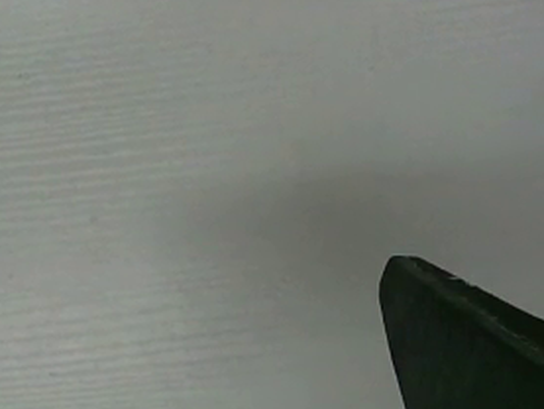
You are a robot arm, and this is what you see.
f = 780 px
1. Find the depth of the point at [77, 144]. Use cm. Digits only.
23.7
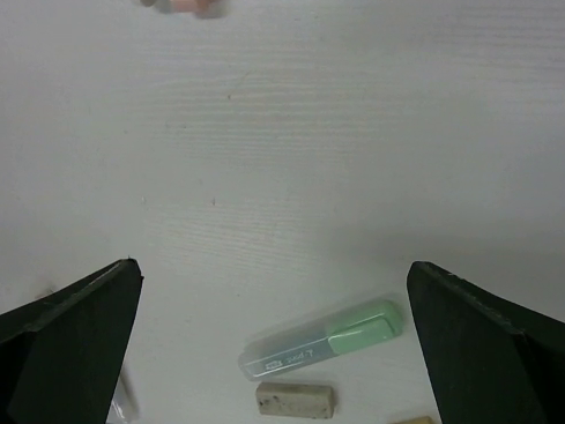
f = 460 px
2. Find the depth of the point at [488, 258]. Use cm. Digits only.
25.8
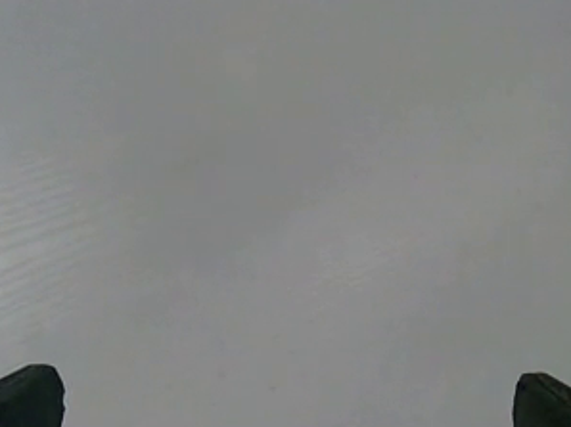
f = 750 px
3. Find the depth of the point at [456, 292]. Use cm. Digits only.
39.5
